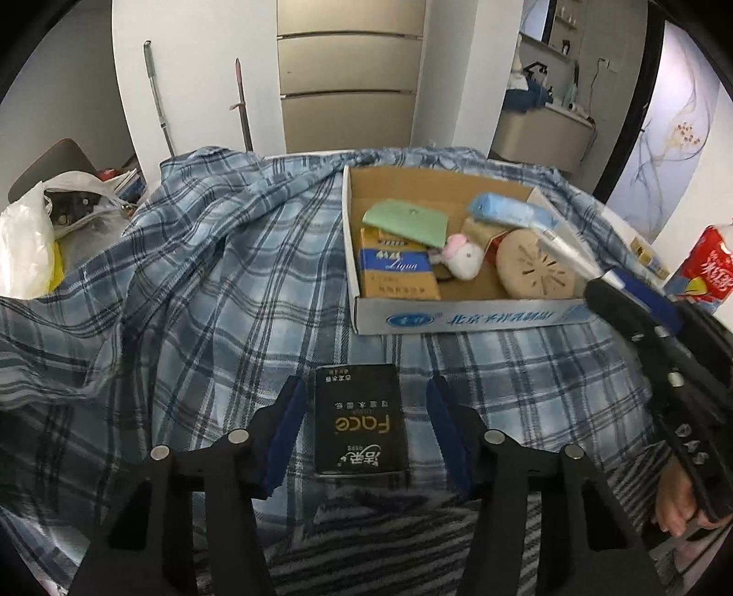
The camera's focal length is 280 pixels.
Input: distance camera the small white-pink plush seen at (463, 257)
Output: about 21.3 centimetres
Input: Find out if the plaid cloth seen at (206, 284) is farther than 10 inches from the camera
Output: no
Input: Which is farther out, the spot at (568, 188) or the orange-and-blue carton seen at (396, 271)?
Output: the spot at (568, 188)
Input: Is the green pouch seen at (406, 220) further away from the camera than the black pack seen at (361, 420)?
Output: yes
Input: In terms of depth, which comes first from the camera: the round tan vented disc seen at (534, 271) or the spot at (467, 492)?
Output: the spot at (467, 492)
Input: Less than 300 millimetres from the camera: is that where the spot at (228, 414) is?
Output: yes
